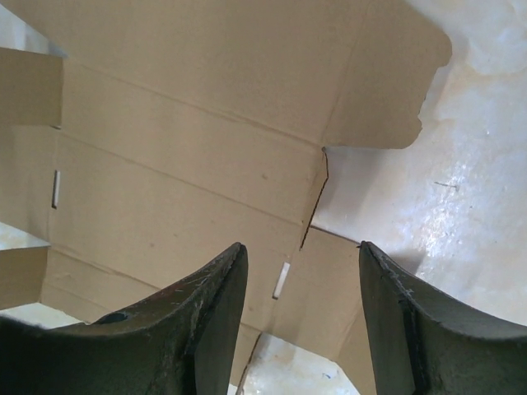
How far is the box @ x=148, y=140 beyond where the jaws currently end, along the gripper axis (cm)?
9.7
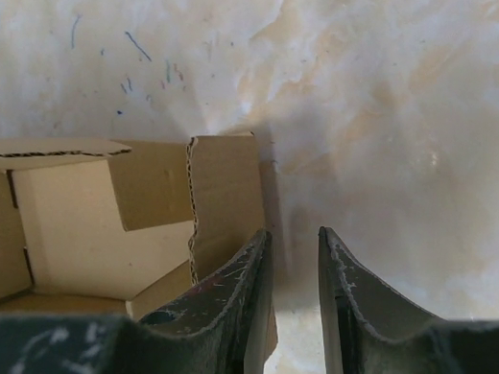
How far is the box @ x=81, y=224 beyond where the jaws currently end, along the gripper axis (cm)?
6.6
